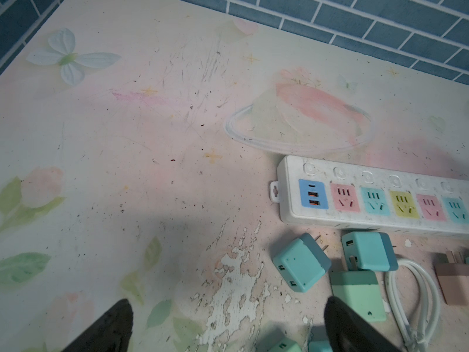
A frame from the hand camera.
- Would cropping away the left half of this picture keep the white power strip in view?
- Yes.
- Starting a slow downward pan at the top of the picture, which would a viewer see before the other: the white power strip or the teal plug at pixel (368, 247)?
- The white power strip.
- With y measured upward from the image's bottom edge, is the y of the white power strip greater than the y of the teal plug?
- Yes.
